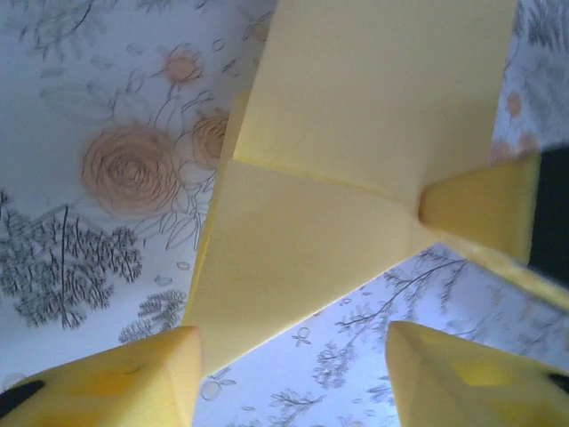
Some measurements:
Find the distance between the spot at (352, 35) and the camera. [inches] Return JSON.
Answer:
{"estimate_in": 5.1}
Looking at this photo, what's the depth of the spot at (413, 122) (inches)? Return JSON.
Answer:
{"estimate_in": 5.2}
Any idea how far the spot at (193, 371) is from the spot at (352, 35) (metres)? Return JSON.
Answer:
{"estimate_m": 0.125}
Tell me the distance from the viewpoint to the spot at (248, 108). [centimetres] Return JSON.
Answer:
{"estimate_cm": 12.4}
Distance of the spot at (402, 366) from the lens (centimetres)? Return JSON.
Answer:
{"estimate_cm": 8.2}
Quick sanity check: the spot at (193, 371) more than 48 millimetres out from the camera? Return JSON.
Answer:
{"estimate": true}
